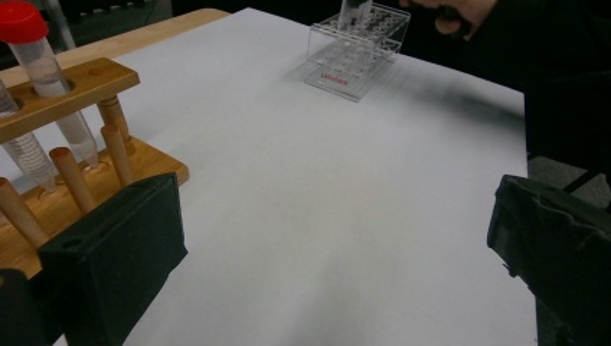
[request] Hey, which is nearer the camera, the surface at (381, 211) or the wooden rack @ (65, 87)?
[reply] the wooden rack @ (65, 87)
[request] How much is the distance from the surface at (275, 242) to the wooden rack @ (65, 87)? A rough figure will do. Say it as you would aloud.
[reply] six inches
[request] What's the range from the camera to the surface at (512, 90)? A rough figure will do. Say it as you would aloud.
[reply] eighteen inches
[request] Estimate the distance from the camera to the surface at (520, 134). A rough figure will do. Say it as you would aloud.
[reply] fifteen inches
